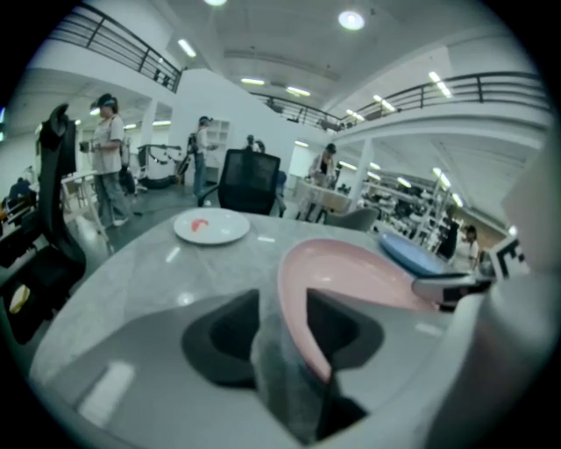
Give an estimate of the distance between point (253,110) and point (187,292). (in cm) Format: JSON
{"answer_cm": 417}
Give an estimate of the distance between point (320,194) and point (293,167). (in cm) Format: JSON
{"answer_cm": 425}
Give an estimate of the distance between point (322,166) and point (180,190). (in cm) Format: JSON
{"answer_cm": 315}
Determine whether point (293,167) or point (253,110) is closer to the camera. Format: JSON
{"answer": "point (253,110)"}
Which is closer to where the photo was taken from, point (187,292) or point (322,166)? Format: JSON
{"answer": "point (187,292)"}
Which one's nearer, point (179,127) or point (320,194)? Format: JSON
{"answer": "point (320,194)"}
